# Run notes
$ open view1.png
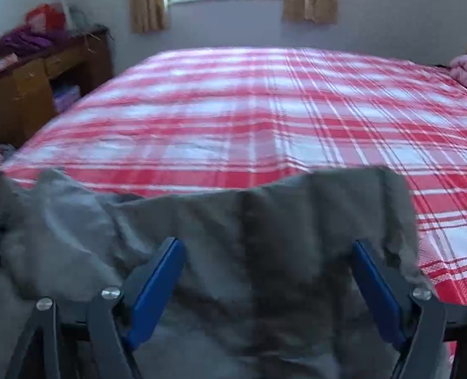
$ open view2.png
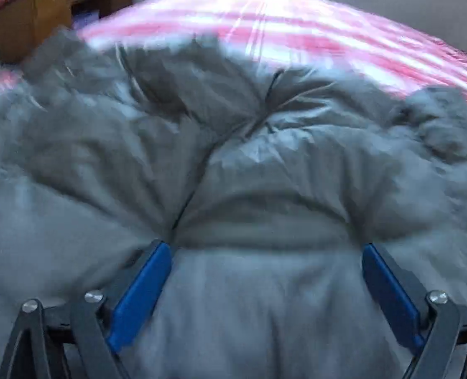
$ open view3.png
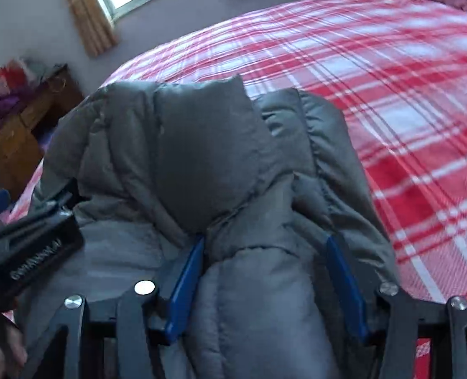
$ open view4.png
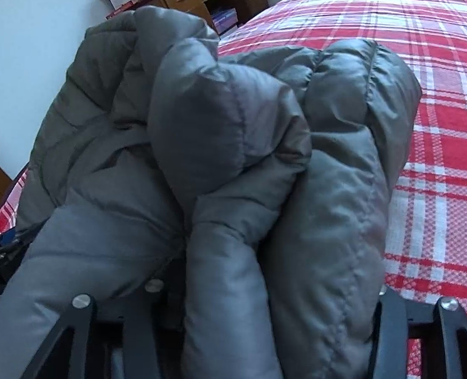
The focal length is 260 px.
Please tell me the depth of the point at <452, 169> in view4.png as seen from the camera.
0.1 metres
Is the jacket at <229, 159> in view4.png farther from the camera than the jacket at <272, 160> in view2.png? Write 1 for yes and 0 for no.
0
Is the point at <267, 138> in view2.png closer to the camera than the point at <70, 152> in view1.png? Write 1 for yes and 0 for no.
1
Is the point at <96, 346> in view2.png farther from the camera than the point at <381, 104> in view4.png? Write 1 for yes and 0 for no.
0
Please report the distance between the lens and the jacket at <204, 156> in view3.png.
0.1 metres
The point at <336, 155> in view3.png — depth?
0.1 metres
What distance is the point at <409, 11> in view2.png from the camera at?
1.3 metres
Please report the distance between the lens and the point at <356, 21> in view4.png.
0.3 metres
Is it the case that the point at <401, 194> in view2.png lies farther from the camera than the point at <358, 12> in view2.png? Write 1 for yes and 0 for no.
0
